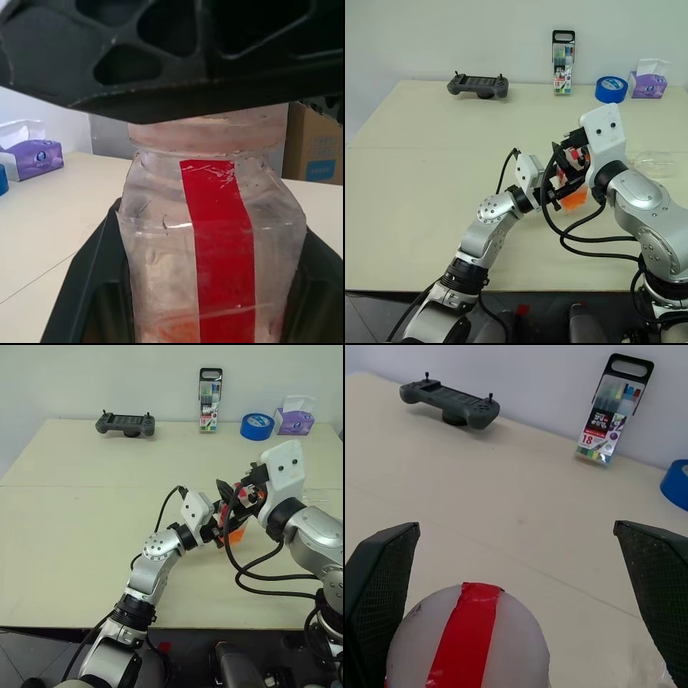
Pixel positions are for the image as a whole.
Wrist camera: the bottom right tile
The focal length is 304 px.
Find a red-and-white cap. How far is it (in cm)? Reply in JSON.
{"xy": [469, 641], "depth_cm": 6.7}
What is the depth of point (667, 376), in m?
0.54
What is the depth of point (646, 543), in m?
0.09
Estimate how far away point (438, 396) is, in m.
0.61
